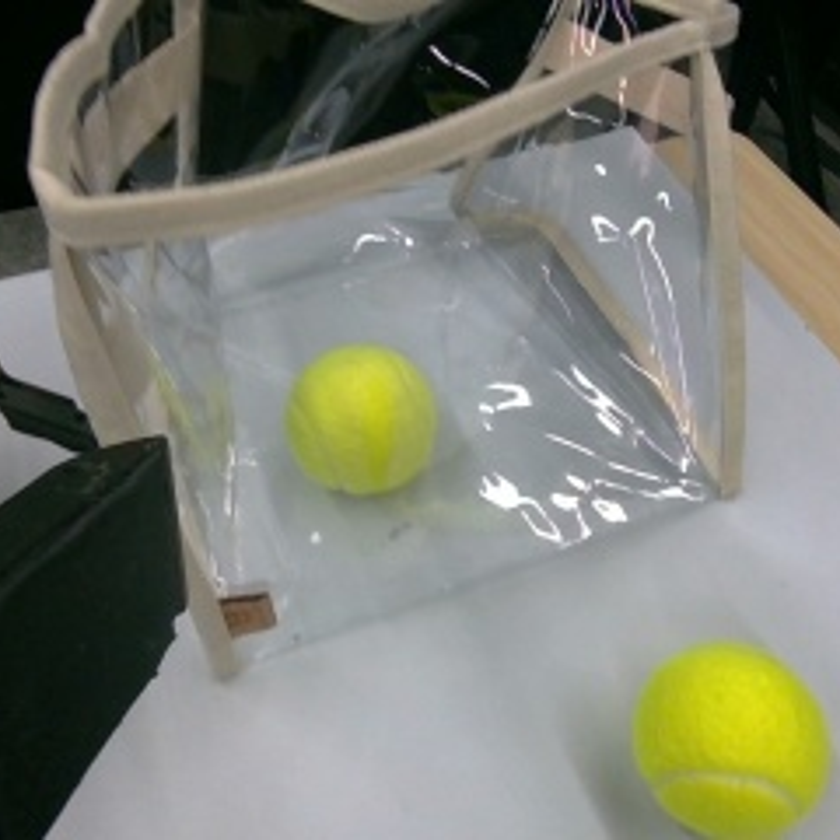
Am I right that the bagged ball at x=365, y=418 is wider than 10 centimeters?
no
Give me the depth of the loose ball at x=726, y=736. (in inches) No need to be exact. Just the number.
10
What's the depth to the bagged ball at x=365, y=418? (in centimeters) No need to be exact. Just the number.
31
